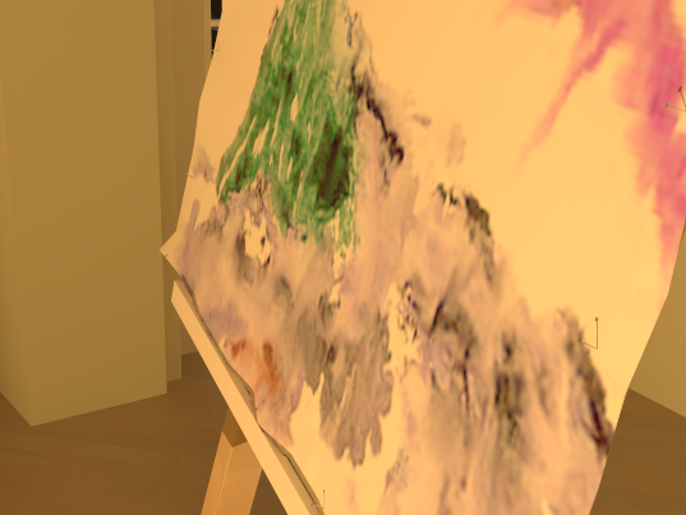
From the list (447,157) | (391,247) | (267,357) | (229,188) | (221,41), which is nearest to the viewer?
(447,157)

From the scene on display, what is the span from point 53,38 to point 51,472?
917 millimetres

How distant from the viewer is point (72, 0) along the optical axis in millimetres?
2449

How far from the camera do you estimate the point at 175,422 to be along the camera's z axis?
272 cm

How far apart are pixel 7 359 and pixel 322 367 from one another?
1859 millimetres

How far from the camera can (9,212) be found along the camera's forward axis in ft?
8.29

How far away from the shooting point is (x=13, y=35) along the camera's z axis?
2.40 metres

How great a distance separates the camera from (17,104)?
2449 mm

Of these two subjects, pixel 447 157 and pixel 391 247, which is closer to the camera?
pixel 447 157

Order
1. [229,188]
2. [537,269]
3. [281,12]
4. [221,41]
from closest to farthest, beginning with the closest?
1. [537,269]
2. [281,12]
3. [229,188]
4. [221,41]

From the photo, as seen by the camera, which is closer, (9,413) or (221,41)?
(221,41)

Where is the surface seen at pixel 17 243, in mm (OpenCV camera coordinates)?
(-704, -27, 2535)

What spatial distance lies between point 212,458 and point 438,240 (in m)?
1.79

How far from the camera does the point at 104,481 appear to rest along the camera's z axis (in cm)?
246

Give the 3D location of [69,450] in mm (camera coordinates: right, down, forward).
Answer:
(-613, 435, 2581)

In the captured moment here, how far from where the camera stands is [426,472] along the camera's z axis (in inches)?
33.4

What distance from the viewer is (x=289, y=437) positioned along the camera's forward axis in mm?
1110

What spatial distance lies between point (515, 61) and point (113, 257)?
1.98 m

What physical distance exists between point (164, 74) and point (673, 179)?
2.17 metres

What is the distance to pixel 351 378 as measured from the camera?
3.28ft

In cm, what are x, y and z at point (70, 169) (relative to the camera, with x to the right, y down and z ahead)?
(-59, -19, 255)

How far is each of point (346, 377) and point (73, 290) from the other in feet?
5.73

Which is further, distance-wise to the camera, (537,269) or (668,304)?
(668,304)
